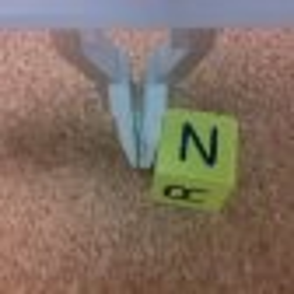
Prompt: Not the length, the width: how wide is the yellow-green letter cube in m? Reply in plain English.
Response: roughly 0.030 m

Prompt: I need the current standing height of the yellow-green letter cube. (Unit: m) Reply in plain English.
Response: Its top is 0.039 m up.

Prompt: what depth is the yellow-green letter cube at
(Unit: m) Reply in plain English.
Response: It's roughly 0.151 m from the lens.

